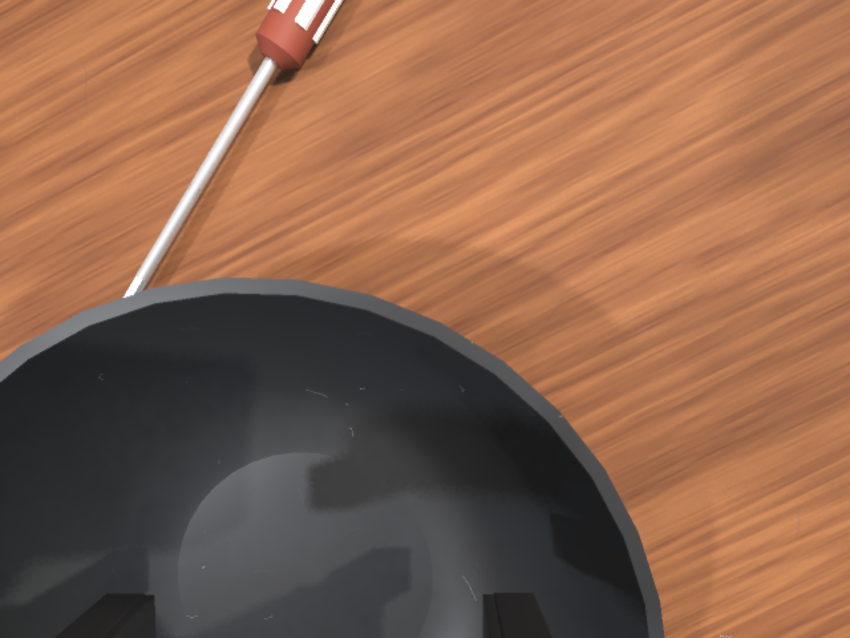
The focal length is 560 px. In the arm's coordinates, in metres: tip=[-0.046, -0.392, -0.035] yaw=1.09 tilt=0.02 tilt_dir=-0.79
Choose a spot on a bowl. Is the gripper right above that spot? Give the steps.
Bowl: pixel (298, 475)
Where the gripper would land: (356, 514)
Offset right in the image ≈ -0.016 m
Offset up in the image ≈ 0.011 m
Image right, in the arm's axes = (cos(yaw), sin(yaw)) = (cos(1.09), sin(1.09)) = (0.462, 0.887)
Image up, in the arm's axes = (-sin(yaw), cos(yaw)) = (-0.887, 0.462)
Move = offset right × image right + offset up × image up = -0.016 × (0.462, 0.887) + 0.011 × (-0.887, 0.462) = (-0.017, -0.009) m
New position = tip + move = (-0.046, -0.392) + (-0.017, -0.009) = (-0.063, -0.401) m
Distance to move = √((-0.017)² + (-0.009)²) = 0.019 m
Lined up (within 0.02 m)? 0.019 < 0.02, so yes
